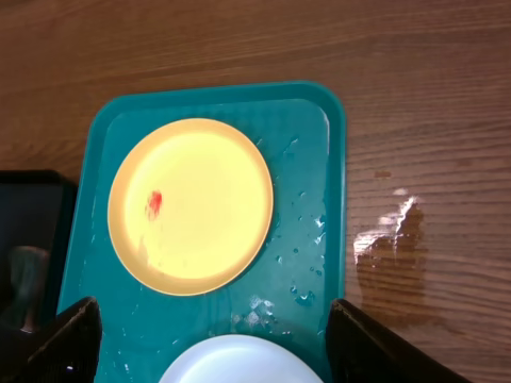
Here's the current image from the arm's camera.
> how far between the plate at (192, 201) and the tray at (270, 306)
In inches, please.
5.3 inches
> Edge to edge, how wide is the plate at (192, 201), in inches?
7.4 inches
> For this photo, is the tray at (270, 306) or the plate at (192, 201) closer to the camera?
the tray
